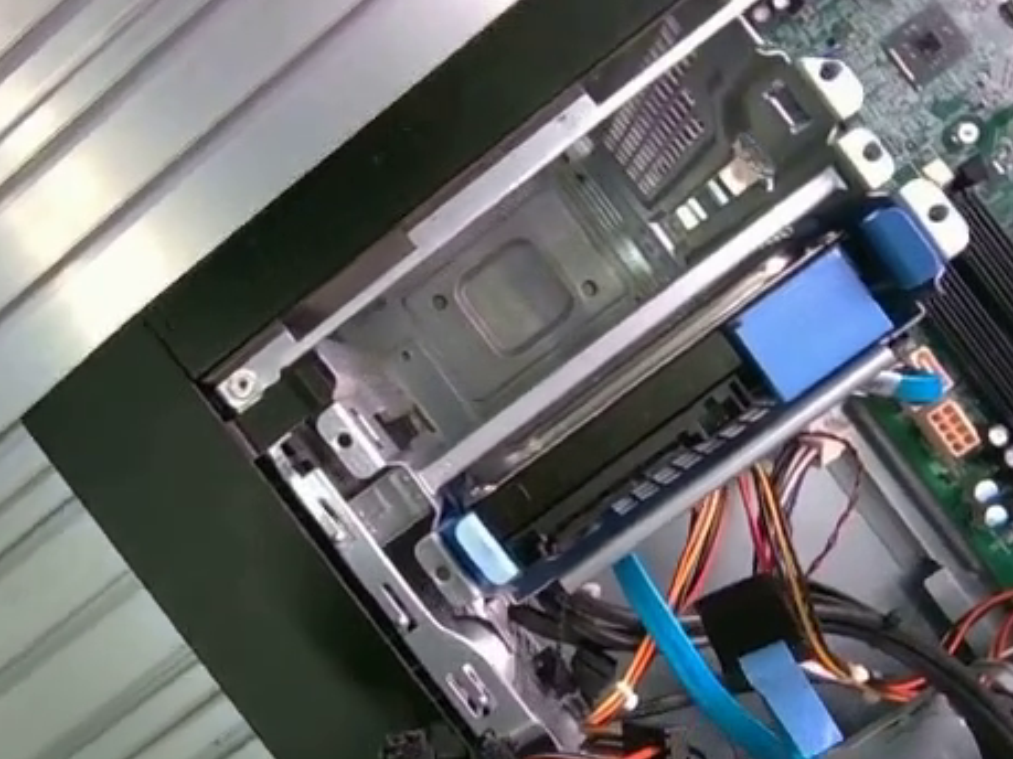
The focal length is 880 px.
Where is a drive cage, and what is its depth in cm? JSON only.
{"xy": [502, 312], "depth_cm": 33.7}
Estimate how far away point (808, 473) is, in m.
0.323
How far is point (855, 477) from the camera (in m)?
0.322
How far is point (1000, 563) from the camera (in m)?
0.311
